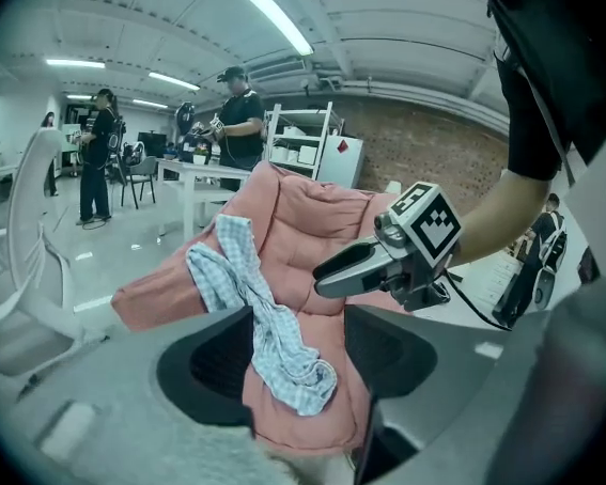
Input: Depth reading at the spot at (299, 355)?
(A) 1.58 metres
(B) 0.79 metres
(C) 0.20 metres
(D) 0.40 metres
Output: D
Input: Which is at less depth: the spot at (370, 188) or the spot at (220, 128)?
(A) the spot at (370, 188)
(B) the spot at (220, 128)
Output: B
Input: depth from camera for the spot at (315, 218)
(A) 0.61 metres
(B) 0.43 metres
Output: A
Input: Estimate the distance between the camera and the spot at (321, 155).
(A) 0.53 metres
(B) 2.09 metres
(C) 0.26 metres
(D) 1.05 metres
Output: B
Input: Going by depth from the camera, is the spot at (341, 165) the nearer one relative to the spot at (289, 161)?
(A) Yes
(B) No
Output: A
